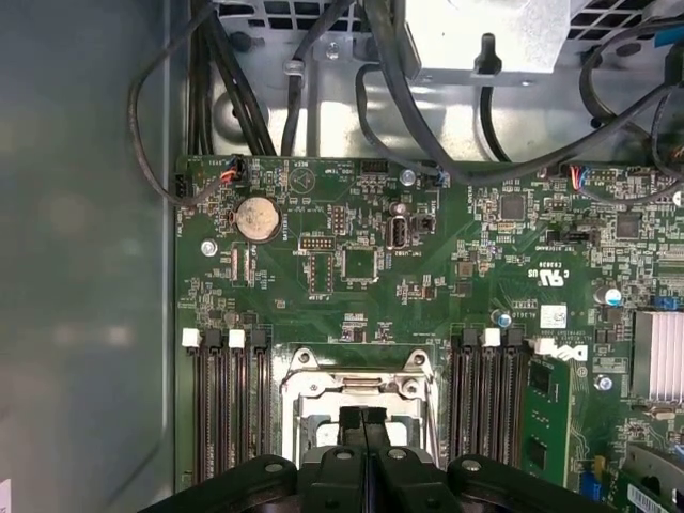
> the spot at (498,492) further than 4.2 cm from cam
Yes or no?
yes
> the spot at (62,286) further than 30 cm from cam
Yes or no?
no
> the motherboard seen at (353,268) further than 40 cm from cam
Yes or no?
no
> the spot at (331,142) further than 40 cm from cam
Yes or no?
no
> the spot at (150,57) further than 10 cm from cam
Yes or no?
yes
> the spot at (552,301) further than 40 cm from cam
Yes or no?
no
